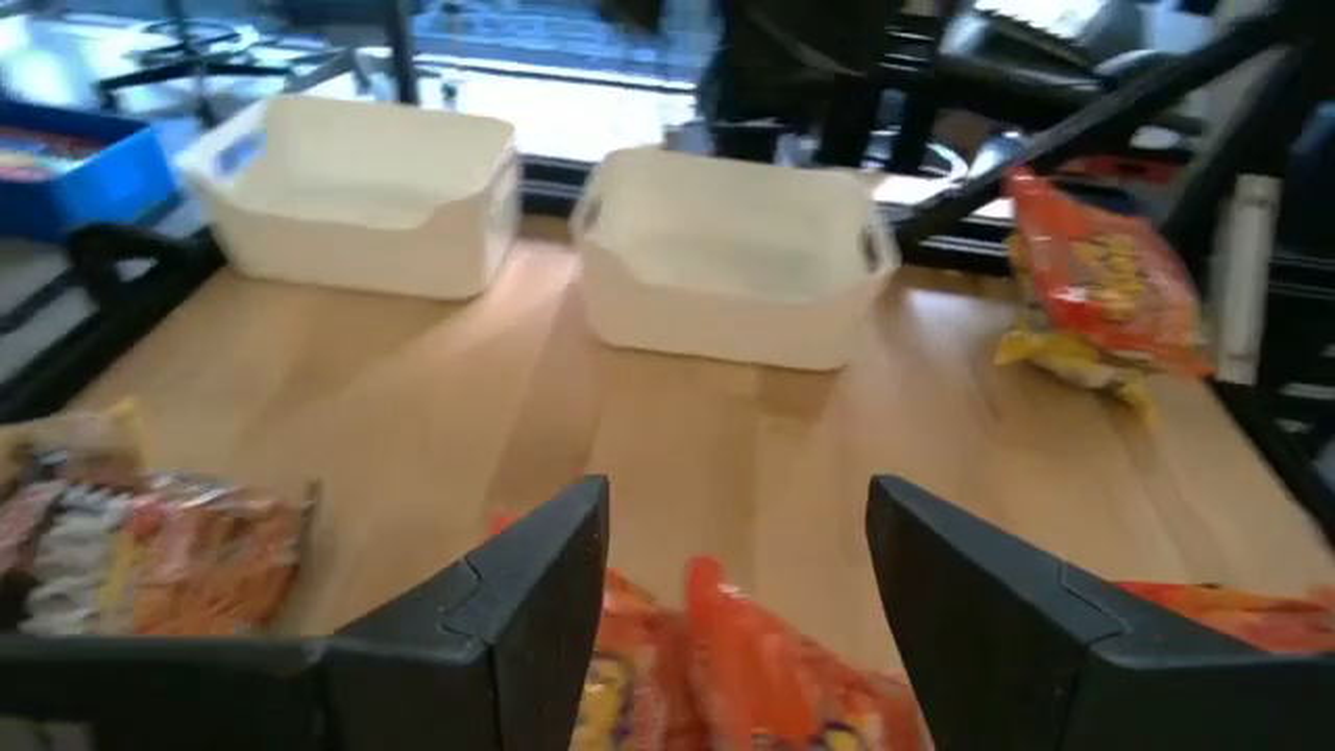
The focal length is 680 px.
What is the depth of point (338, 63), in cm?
278.9
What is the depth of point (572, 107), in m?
2.818
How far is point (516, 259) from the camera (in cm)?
51.8
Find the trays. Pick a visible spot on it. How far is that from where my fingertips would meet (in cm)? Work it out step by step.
Where the fingertips would meet: pixel (736, 500), depth ≈ 11.0 cm
Trays: pixel (731, 251), depth ≈ 52.7 cm
Forward = object depth − fingertip depth = 52.7 − 11.0 = 41.7 cm
Right of the fingertips ≈ 3.5 cm
Down from the fingertips ≈ -12.1 cm
Straight-line distance = √(forward² + right² + down²) = √(41.7² + 3.5² + (-12.1)²) = 43.6 cm
